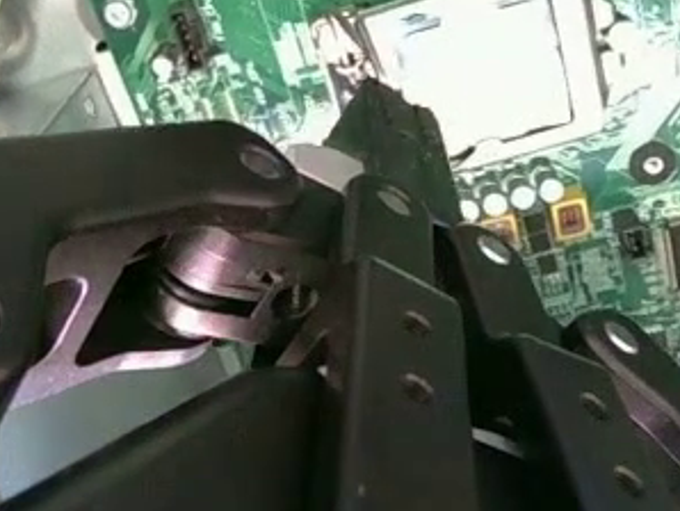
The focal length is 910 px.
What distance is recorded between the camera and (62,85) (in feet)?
0.749

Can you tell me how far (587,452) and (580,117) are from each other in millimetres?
151

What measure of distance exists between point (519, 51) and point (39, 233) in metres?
0.156

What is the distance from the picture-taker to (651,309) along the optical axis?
10.17 inches

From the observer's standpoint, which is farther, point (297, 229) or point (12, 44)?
point (12, 44)

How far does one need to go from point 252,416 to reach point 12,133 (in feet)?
0.498

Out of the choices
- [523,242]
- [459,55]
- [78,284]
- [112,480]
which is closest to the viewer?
[112,480]

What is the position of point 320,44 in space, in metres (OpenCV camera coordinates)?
(-0.005, -0.052, 0.220)

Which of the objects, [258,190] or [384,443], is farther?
[258,190]

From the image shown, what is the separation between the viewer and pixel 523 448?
9.3 centimetres

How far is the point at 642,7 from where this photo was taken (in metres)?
0.216

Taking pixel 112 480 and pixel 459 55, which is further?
pixel 459 55

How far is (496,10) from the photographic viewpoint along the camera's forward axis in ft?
0.694

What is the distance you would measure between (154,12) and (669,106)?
132mm

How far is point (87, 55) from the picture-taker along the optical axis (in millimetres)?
233

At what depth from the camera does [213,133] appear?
114 millimetres

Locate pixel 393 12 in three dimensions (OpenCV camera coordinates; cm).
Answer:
(1.3, -5.8, 21.2)

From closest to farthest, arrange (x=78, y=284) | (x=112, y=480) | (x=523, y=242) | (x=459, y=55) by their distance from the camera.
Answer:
1. (x=112, y=480)
2. (x=78, y=284)
3. (x=459, y=55)
4. (x=523, y=242)

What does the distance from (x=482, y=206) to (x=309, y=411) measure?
15.9 centimetres

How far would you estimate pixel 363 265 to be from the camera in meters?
0.100

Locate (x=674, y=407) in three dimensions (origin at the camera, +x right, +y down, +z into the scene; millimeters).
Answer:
(40, 18, 111)

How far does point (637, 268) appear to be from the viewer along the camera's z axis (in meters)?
0.252

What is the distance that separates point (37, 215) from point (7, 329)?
0.017 metres
